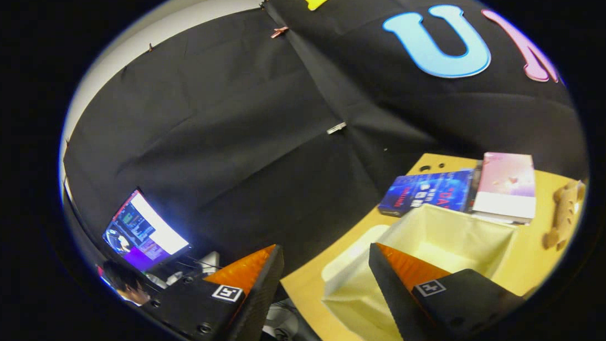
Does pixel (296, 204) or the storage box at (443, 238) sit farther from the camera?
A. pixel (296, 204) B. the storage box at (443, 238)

A

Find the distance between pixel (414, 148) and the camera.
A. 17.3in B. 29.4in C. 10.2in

B

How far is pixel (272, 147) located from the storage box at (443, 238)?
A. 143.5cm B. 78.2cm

B

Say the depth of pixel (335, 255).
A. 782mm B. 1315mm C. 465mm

C

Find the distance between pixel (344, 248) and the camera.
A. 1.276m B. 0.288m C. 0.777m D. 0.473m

D

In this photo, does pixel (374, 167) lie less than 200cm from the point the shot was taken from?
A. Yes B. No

A

